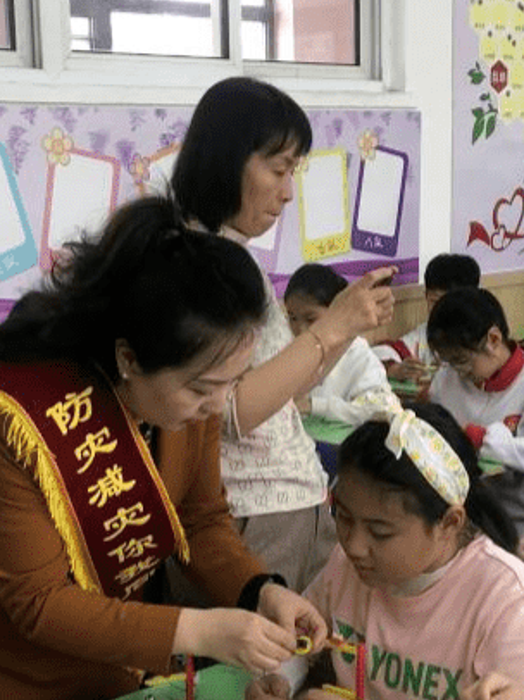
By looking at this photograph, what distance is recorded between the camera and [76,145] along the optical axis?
4336 millimetres

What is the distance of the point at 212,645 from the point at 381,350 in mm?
3456

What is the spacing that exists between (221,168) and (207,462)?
52cm

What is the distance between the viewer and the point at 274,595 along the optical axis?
77.4 inches

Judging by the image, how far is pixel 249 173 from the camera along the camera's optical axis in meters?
2.31

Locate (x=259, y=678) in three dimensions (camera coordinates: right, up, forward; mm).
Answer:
(-4, -484, 1931)

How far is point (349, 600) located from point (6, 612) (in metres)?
0.56

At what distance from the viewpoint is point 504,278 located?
19.5 feet

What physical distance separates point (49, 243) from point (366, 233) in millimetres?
1505

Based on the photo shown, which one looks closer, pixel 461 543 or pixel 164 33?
pixel 461 543

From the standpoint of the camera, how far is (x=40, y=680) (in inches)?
78.1

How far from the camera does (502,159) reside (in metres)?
5.89

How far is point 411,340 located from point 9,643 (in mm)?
3596

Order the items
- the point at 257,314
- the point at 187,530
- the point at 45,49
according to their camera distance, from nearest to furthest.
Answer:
the point at 257,314 → the point at 187,530 → the point at 45,49

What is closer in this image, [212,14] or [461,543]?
[461,543]

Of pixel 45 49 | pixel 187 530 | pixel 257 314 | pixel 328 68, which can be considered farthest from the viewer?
pixel 328 68

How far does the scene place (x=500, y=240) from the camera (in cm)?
595

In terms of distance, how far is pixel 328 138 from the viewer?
16.8 ft

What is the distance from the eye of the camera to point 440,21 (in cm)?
551

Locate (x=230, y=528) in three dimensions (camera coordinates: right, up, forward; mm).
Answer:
(-52, -293, 2169)

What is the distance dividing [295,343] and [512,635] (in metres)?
0.66

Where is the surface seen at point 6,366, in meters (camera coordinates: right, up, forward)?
(-0.35, -0.02, 1.84)

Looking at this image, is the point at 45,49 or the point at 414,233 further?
the point at 414,233
